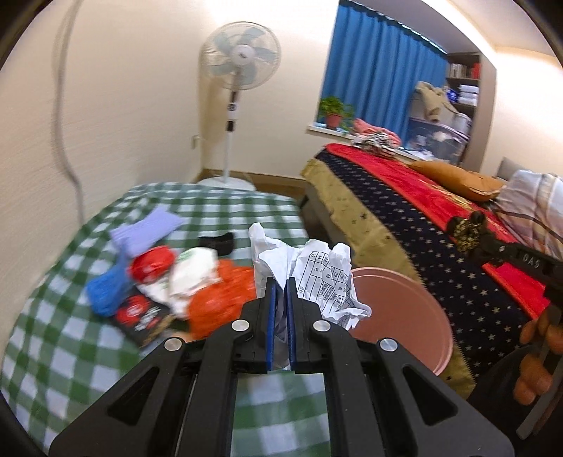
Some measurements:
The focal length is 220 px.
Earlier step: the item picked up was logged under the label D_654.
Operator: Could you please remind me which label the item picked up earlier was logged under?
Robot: The item picked up earlier was logged under the label D_654.
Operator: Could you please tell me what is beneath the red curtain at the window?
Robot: The curtain is blue, not red.
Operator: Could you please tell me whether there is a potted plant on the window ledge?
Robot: Yes, there is a potted plant on the window ledge.
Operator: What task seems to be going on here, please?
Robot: Sorting cloth items into a tub.
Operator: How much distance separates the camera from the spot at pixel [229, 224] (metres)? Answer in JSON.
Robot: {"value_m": 0.441}
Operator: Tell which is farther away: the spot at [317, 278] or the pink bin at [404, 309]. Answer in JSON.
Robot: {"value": "pink bin"}
